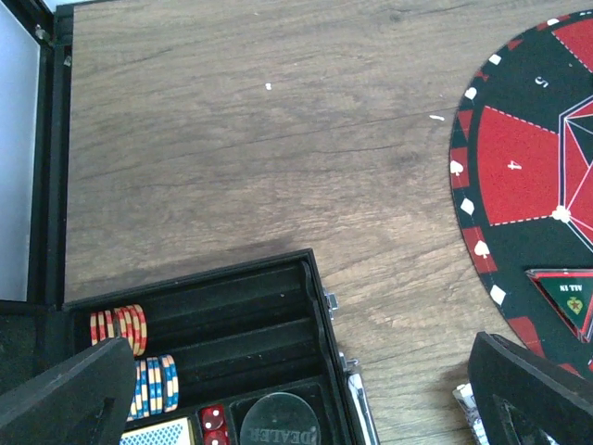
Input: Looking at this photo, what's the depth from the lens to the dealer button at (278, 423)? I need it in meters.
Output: 0.273
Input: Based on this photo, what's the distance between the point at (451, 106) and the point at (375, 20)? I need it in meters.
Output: 0.142
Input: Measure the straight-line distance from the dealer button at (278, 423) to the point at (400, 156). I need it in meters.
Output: 0.264
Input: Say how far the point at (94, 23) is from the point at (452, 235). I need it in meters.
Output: 0.470
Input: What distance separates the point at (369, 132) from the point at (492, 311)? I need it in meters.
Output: 0.205
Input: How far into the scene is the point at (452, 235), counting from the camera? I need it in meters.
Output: 0.335
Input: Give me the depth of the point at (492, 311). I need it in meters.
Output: 0.311
